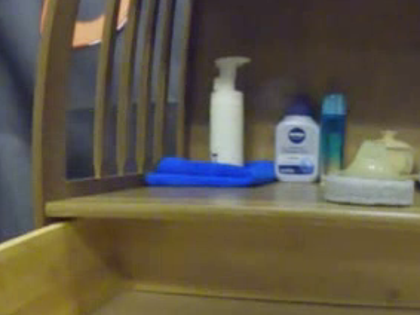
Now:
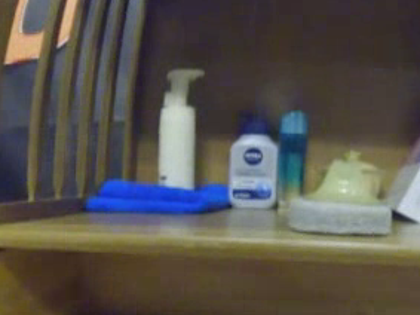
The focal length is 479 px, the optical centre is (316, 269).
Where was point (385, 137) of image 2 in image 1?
[418, 117]
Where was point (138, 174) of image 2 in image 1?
[192, 152]
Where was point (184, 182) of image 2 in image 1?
[234, 159]
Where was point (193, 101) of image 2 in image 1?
[241, 86]
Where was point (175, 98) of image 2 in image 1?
[224, 83]
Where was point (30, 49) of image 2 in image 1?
[87, 38]
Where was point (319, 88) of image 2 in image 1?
[357, 72]
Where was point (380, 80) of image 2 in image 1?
[415, 65]
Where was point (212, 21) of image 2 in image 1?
[257, 11]
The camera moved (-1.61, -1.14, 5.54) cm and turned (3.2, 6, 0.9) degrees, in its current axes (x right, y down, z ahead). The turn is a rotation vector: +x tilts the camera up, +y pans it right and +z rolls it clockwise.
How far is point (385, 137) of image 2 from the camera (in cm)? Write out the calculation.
Same point in image 1: (418, 117)
Lens distortion: too large to triangulate
Depth ~ 60.9 cm
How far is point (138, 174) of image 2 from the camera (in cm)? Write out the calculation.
Same point in image 1: (192, 152)
Lens distortion: too large to triangulate
Depth ~ 62.7 cm
